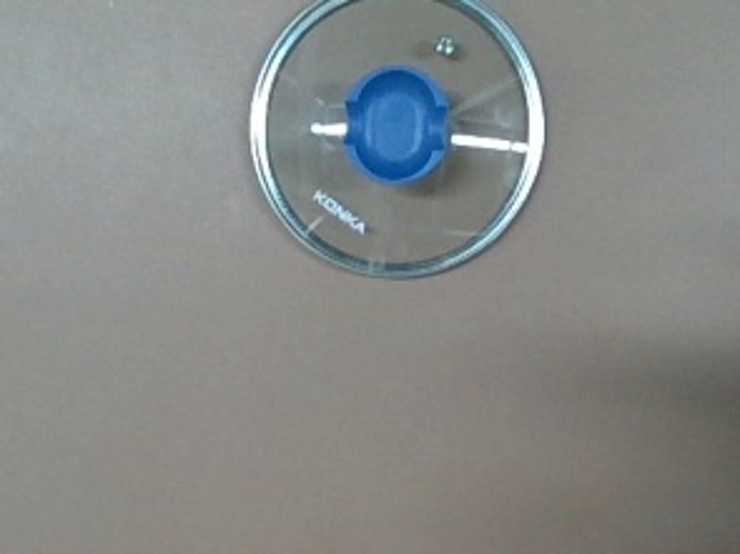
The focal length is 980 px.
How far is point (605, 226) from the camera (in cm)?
58.9
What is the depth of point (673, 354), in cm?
60.3
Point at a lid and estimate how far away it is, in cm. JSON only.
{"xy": [395, 99], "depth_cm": 52.2}
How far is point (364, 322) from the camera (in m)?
0.604
